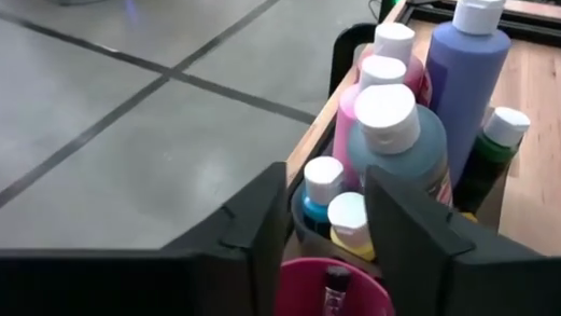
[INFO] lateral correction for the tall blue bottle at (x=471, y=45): 4 in right
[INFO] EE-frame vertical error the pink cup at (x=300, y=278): 3 in down
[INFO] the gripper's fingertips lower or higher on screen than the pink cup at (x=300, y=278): higher
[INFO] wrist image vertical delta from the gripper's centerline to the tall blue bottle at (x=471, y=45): 1 in up
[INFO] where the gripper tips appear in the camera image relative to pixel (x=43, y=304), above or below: above
